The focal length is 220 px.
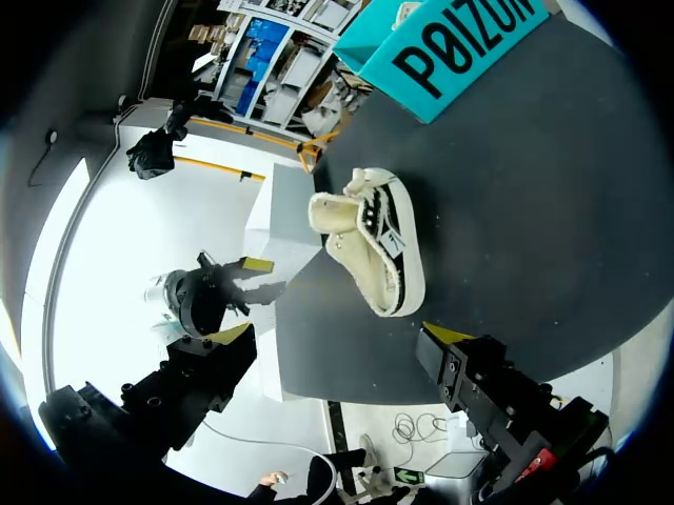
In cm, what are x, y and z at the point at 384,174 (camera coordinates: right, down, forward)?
(7.4, -12.2, 33.7)

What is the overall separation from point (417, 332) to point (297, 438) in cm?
172.1

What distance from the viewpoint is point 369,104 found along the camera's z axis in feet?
1.610

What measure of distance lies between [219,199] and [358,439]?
237.2cm

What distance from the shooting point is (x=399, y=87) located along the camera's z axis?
0.256 m

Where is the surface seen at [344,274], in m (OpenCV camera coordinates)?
(0.013, 0.050, 0.466)

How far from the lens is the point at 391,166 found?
0.393 meters

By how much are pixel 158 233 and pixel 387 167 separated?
1.820 m

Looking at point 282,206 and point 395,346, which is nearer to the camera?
point 395,346

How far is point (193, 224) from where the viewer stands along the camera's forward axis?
61.85 inches

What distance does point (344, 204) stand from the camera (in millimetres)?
312

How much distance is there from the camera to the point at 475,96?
23.5 centimetres

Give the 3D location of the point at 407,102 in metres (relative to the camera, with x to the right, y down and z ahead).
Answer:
(0.107, -0.231, 0.280)

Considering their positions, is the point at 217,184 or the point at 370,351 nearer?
the point at 370,351

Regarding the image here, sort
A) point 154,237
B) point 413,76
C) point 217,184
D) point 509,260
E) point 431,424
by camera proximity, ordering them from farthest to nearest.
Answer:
point 217,184, point 154,237, point 431,424, point 413,76, point 509,260

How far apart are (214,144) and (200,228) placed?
3.159 ft

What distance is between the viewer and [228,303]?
0.309 metres

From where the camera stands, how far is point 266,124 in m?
2.085

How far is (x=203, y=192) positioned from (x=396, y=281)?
2.040 m

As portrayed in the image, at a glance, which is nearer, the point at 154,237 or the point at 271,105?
the point at 154,237

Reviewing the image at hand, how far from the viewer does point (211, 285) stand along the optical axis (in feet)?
0.934

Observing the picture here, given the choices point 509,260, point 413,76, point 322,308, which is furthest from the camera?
point 322,308

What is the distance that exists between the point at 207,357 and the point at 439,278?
0.279m
